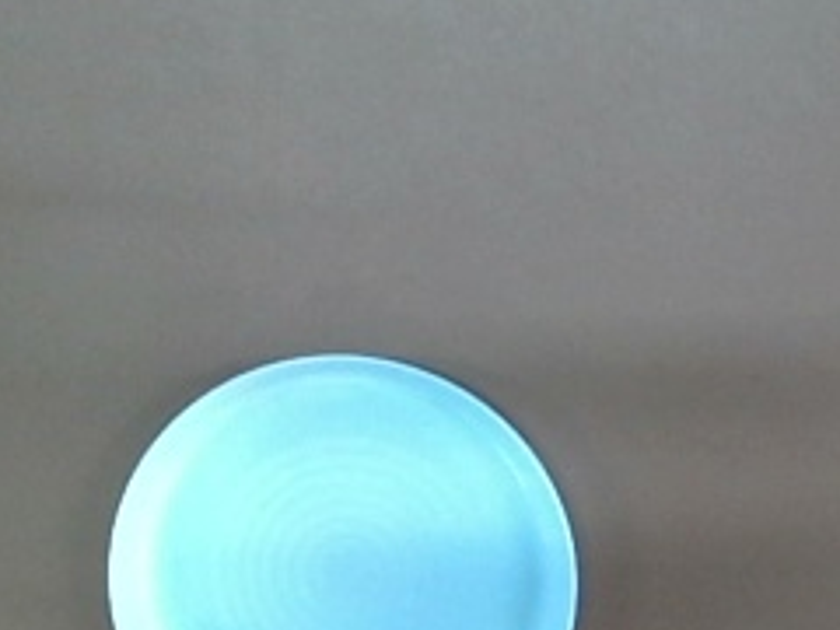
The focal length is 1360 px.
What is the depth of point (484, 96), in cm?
52.0
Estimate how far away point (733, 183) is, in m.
0.525
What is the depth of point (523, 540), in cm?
54.5
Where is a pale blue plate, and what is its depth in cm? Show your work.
Position in the image: (344, 568)
Edge pixels: (110, 579), (575, 579)
Span in the image = 575 - 110 = 465 px
True span: about 18.6 cm
Depth = focal length * true span / span in the image = 1360 * 18.6 / 465 = 54.4 cm
